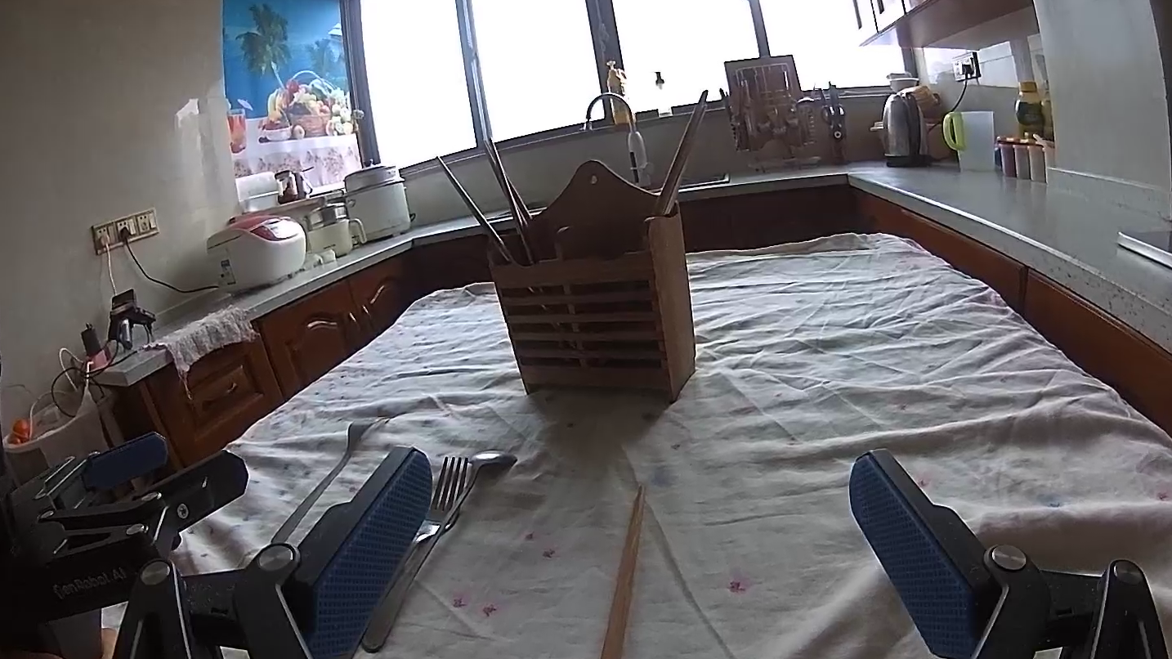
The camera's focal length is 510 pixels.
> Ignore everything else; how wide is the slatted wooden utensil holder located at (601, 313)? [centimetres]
15.8
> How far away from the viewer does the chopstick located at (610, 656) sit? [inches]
6.7
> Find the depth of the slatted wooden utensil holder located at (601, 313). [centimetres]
38.1
